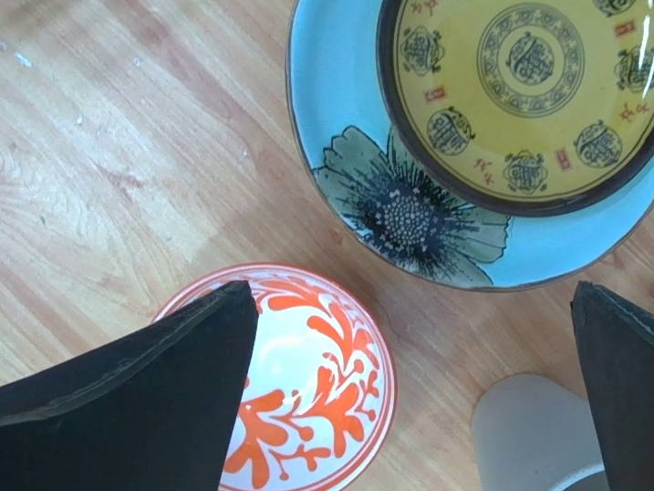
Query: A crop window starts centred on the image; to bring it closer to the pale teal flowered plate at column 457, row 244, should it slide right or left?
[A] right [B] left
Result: A
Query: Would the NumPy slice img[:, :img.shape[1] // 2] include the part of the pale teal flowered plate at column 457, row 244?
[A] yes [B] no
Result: B
